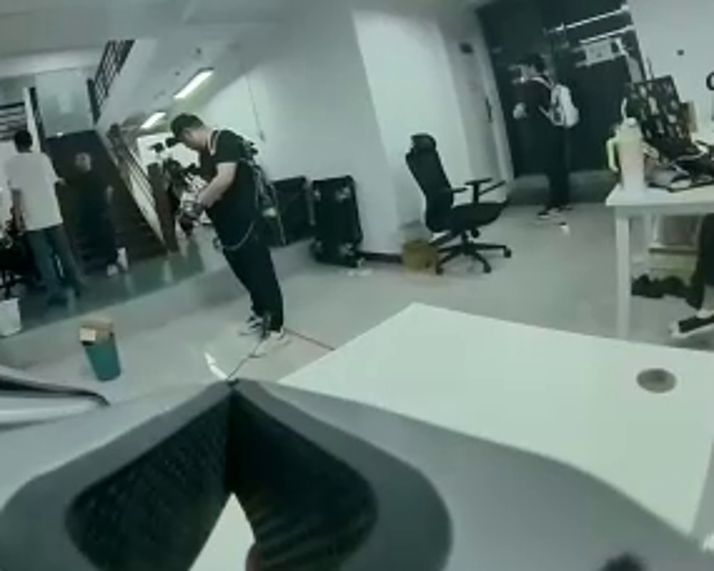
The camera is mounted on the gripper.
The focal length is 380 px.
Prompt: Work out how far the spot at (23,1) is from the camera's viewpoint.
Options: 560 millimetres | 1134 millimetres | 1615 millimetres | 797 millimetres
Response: 1615 millimetres

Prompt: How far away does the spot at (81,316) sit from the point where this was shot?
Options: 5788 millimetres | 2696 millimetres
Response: 2696 millimetres

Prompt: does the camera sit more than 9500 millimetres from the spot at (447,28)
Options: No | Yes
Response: No

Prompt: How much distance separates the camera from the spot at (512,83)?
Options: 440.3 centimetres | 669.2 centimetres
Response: 440.3 centimetres

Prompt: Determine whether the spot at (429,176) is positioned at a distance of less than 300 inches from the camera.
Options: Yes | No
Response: Yes

